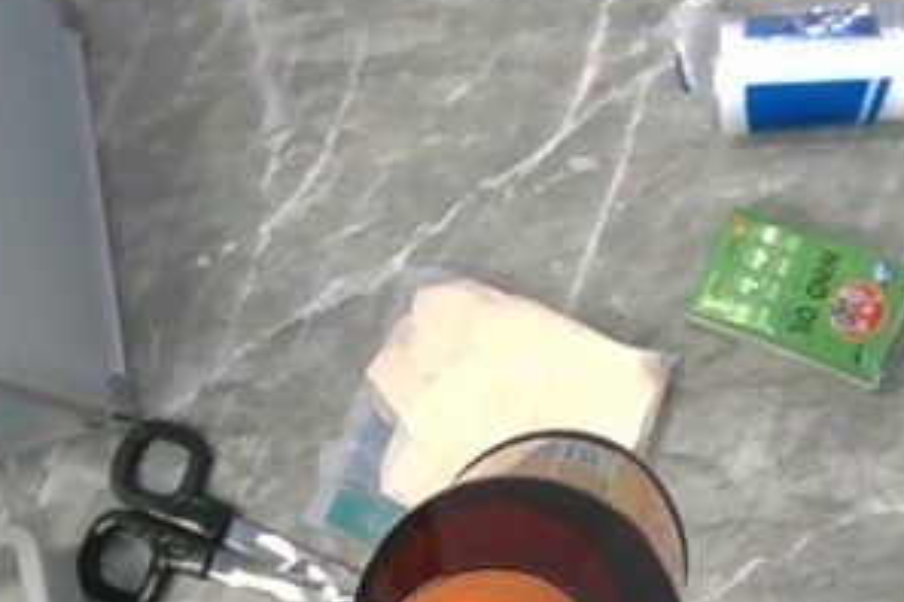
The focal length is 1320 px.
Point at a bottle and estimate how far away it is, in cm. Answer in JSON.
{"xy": [528, 563], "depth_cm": 16.1}
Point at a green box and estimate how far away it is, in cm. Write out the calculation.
Location: (805, 290)
Endpoints: (710, 256), (903, 331)
Apparent span = sqrt((903 - 710)**2 + (331 - 256)**2) = 207 px
Physical span ~ 5.7 cm
Depth = focal length * physical span / apparent span = 1320 * 5.7 / 207 = 36.3 cm
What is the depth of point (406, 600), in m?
0.15
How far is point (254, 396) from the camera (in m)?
0.43
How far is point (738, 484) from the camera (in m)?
0.38
